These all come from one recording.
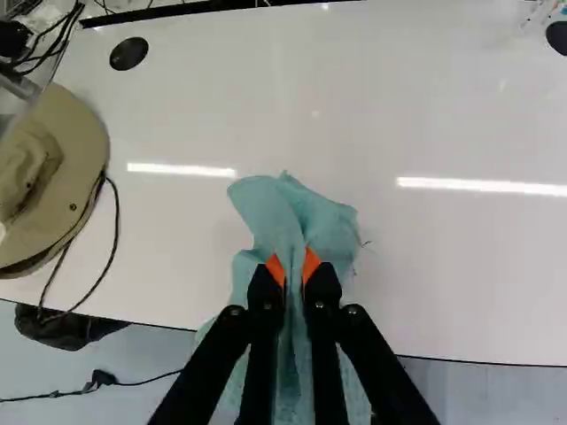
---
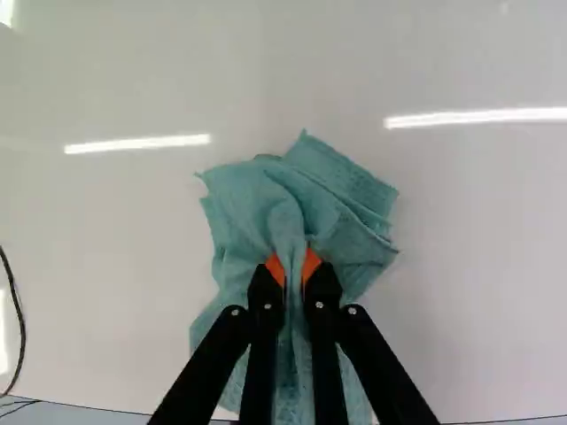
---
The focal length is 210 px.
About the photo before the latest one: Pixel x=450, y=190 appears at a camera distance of 29 centimetres.
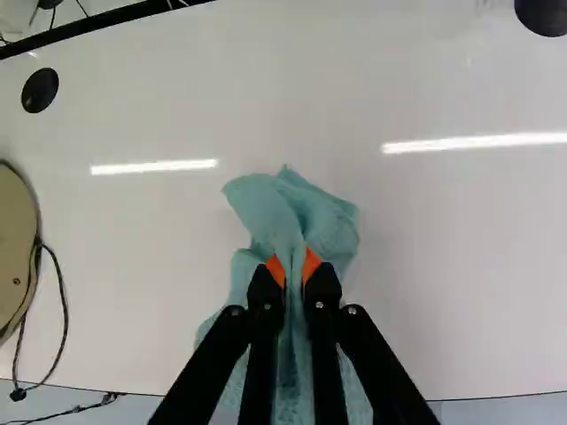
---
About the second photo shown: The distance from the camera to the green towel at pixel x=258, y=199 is 18 centimetres.
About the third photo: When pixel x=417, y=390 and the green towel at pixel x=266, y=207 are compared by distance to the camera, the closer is pixel x=417, y=390.
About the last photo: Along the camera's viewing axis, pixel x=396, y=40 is 29 centimetres out.
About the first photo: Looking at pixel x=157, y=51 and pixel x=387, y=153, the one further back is pixel x=157, y=51.
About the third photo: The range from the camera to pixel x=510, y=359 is 23 centimetres.
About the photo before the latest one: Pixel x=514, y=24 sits 19 centimetres from the camera.
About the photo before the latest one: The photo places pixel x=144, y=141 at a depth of 23 centimetres.
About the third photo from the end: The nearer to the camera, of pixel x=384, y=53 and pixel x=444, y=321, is pixel x=444, y=321.
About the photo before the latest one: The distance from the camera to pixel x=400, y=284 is 20 centimetres.
